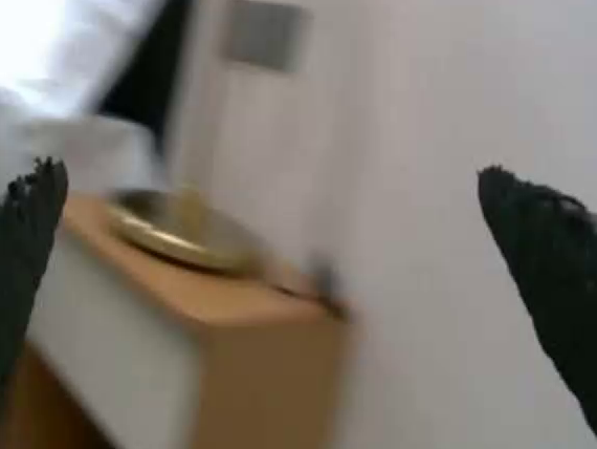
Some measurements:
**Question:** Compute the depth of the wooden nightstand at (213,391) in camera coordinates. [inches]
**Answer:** 23.6 in

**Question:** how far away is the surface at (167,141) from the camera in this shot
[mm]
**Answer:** 1043 mm

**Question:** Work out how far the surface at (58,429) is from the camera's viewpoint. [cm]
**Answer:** 86.7 cm

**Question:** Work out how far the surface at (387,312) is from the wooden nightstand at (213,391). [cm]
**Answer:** 29.1 cm

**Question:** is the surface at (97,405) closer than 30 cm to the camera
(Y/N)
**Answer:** N

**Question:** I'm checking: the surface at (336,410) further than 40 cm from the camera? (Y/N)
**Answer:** Y

